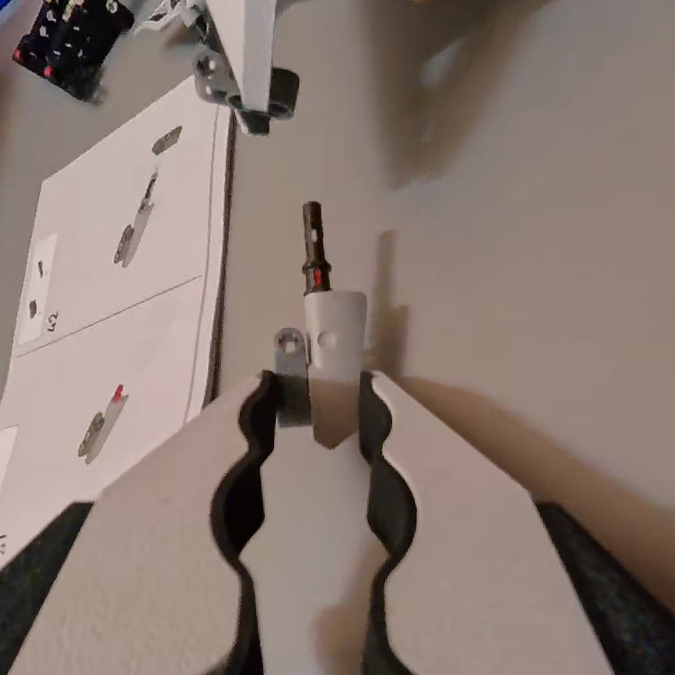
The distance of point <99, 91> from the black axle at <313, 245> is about 217 millimetres.
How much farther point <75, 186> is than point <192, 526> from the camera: 213 millimetres.
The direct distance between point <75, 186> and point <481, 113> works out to 198 millimetres.
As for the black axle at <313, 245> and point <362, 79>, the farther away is point <362, 79>.
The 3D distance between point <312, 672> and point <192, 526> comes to 74 millimetres.
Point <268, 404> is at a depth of 126 millimetres.
